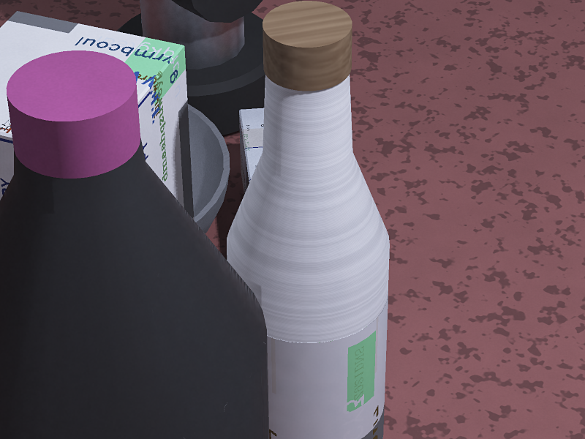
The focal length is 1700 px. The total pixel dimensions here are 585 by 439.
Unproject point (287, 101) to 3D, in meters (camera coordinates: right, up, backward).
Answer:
(-0.002, 0.040, -0.572)

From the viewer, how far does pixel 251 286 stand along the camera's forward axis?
0.609 metres

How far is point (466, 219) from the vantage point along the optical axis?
0.859 m

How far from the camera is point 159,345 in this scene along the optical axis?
408 mm

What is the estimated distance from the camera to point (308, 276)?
1.966 ft

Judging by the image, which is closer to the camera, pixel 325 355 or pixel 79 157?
pixel 79 157

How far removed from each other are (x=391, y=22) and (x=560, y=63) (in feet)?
0.346

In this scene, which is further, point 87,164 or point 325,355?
point 325,355

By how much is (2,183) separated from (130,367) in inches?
7.39

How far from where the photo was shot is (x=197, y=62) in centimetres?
90.5

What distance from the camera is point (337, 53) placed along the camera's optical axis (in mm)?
562

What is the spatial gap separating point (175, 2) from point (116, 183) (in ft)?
1.625

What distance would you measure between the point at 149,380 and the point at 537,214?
483mm

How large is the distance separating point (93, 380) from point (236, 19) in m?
0.503

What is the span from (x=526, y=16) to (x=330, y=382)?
0.445m

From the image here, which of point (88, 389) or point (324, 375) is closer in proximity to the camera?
point (88, 389)

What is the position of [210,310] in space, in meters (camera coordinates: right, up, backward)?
(-0.020, -0.022, -0.419)

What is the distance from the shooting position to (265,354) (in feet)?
1.435

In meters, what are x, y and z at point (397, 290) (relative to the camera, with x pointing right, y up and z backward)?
(0.050, -0.034, -0.816)

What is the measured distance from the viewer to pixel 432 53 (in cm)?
98.3

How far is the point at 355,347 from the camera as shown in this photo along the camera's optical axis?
624mm
